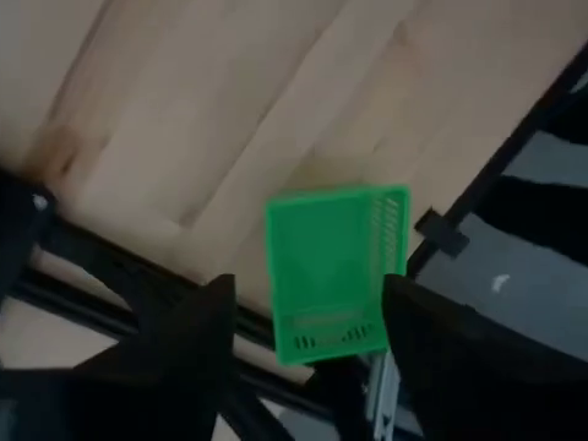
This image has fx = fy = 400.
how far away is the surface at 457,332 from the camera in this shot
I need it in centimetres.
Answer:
7 cm.
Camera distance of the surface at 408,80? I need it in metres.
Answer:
Somewhere near 0.34 m.
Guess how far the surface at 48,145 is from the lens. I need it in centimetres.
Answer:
The depth is 29 cm.
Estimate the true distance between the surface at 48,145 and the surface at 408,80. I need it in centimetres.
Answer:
Just about 29 cm.
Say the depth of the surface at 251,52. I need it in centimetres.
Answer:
Looks like 30 cm.
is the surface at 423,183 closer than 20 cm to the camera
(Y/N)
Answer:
N
